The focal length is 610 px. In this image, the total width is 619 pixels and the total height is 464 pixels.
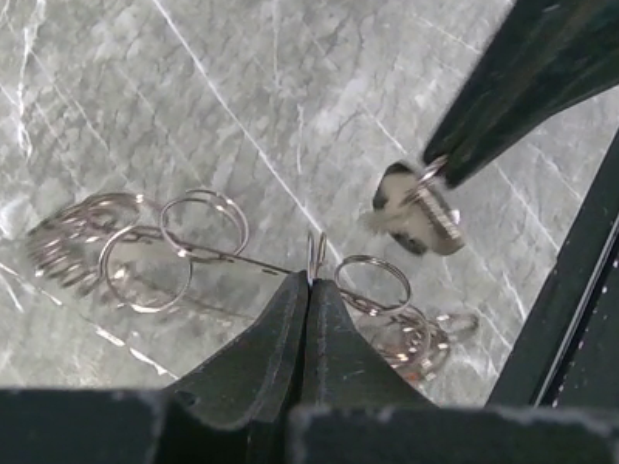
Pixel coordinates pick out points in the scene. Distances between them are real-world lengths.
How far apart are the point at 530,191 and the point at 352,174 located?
0.122 m

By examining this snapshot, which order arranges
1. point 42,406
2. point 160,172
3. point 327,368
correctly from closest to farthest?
point 42,406
point 327,368
point 160,172

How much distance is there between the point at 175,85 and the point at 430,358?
225mm

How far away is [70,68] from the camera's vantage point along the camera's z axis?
0.362m

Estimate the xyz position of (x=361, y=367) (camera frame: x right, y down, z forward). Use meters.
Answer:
(0.008, 0.020, 0.090)

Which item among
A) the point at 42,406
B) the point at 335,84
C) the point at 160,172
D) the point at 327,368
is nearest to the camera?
the point at 42,406

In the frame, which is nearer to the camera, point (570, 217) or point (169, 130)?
point (169, 130)

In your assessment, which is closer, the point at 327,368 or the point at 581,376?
the point at 327,368

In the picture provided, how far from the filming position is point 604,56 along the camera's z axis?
10.2cm

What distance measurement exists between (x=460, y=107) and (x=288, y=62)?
281 mm

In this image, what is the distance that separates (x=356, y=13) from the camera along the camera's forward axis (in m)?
0.404

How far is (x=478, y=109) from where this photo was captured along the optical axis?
0.119m

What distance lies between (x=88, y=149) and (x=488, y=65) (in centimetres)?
28.8

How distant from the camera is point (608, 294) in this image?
38.7 cm

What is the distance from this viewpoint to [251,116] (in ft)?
1.227

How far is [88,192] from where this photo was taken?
1.140 feet

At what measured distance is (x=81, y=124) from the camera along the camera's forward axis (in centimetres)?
35.6

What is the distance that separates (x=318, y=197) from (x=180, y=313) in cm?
10.5

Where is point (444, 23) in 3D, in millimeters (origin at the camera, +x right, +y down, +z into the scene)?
(94, -145, 414)

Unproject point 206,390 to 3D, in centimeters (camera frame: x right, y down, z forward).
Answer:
(-1.3, 2.1, 8.1)

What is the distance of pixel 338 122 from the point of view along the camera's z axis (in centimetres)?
38.3

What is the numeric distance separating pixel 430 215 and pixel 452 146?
0.017m

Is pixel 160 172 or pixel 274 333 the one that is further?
pixel 160 172
